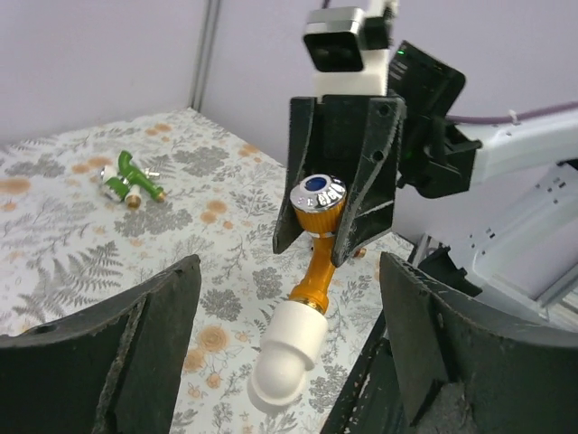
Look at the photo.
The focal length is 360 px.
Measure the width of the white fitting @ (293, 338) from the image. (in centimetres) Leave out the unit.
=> 3.3
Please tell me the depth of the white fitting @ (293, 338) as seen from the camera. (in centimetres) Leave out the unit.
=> 20.6
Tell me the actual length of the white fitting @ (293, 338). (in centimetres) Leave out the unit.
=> 6.6
